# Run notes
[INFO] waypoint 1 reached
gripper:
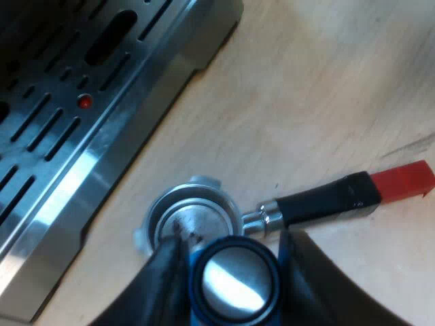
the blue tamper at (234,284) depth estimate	0.104 m
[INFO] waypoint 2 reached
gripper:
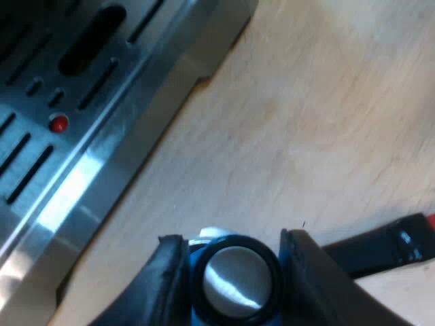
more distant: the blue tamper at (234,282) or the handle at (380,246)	The handle
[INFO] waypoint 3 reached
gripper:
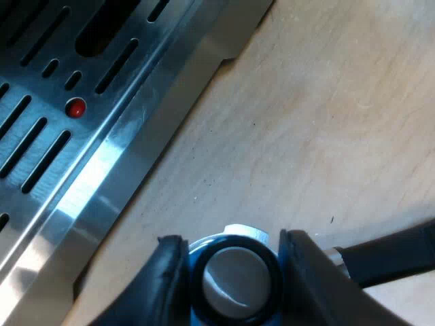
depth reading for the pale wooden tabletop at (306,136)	0.256 m
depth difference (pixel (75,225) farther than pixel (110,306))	0.118 m
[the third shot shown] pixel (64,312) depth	0.219 m
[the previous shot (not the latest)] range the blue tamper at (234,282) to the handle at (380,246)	0.138 m
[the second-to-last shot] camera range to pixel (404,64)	0.289 m
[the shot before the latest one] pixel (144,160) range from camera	0.275 m
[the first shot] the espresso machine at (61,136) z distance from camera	0.282 m
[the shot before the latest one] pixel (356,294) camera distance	0.082 m
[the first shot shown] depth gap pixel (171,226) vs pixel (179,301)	0.164 m
